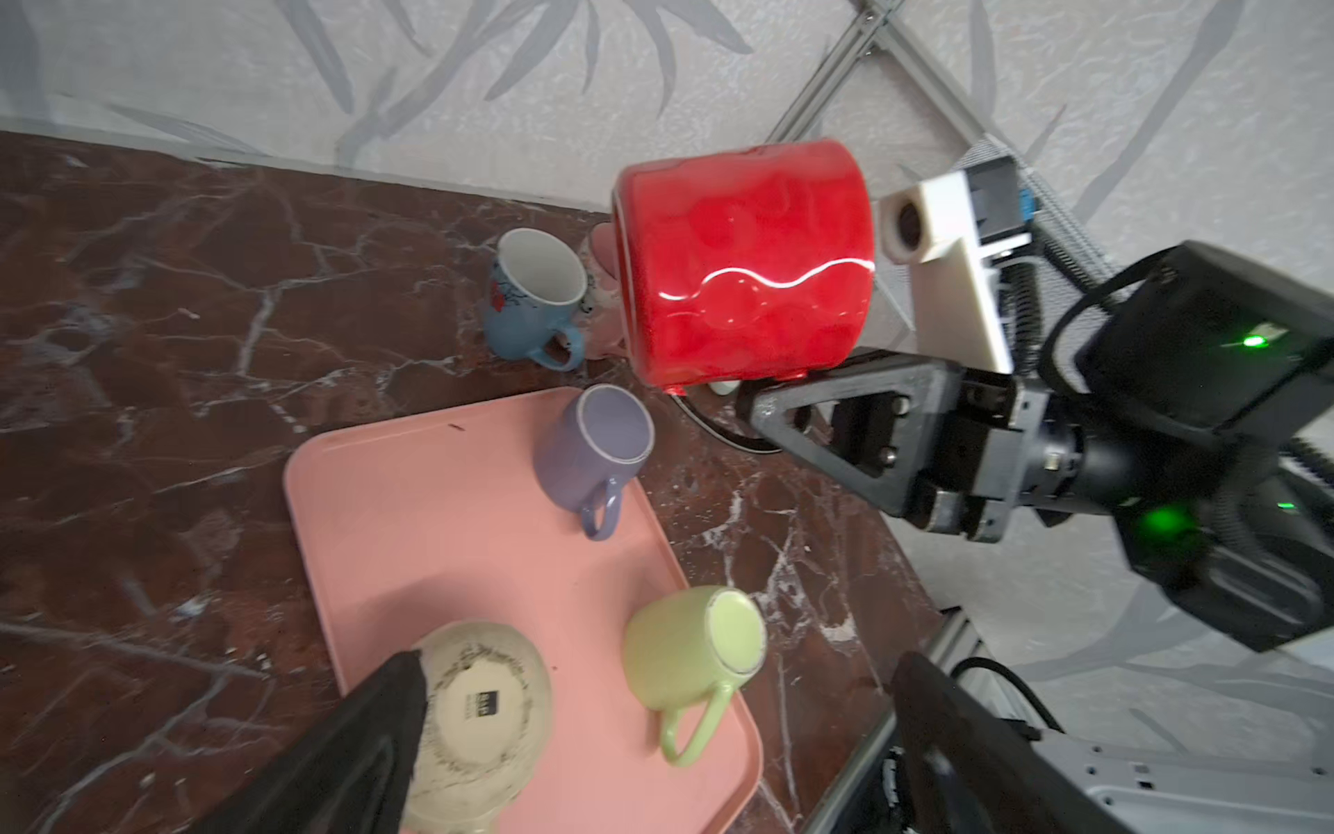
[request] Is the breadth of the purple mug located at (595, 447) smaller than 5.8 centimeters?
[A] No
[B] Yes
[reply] [A]
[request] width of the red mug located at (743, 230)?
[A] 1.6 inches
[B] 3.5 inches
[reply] [B]
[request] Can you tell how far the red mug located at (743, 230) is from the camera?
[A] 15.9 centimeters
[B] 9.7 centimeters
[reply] [A]
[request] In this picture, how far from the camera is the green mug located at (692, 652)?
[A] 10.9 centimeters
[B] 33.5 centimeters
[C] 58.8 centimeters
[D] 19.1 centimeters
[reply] [B]
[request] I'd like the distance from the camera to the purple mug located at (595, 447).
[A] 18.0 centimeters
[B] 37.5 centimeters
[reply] [B]
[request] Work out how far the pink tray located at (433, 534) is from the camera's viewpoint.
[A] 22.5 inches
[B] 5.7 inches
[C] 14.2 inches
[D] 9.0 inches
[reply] [C]
